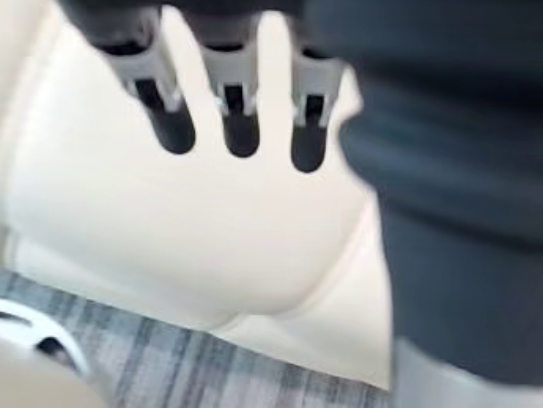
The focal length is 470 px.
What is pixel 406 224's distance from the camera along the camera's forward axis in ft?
0.185

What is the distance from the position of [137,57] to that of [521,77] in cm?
9.1

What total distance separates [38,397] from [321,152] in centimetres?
12.4

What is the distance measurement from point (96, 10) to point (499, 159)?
66 millimetres

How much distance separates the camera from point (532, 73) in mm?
43

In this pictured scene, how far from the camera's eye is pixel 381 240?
2.44 inches

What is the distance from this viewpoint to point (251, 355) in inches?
23.84

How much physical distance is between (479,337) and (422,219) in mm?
16

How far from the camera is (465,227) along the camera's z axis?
0.050 metres

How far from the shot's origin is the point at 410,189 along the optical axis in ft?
0.174

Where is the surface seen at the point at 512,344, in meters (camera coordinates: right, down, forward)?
(0.028, 0.016, 0.052)

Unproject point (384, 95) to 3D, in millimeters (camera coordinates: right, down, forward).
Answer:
(13, -12, 54)

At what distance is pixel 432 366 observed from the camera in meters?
0.058

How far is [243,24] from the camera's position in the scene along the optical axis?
0.094 m

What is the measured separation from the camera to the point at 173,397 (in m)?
0.559

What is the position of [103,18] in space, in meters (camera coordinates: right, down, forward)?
(-0.029, -0.031, 0.086)
